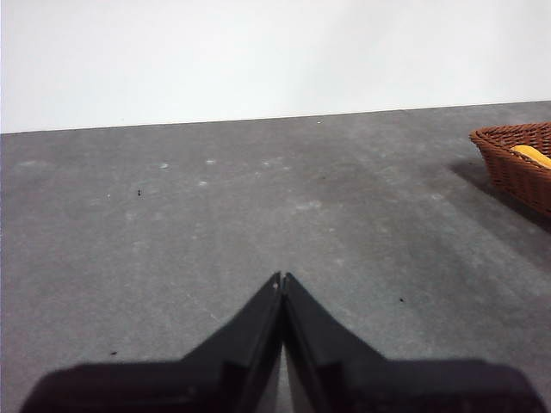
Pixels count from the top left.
Q1. Guess how far the surface at (448,37) is from the lens.
A1. Approximately 0.779 m.

Q2. From the camera, how far is the surface at (160,206)?
A2. It's 0.446 m away.

Q3. Depth estimate for the surface at (423,237), please.
A3. Depth: 0.399 m.

Q4. How much distance separates the camera from the surface at (414,218)?
A4. Roughly 0.432 m from the viewpoint.

Q5. Is the surface at (372,342) less than 0.11 m out from the lens?
A5. No

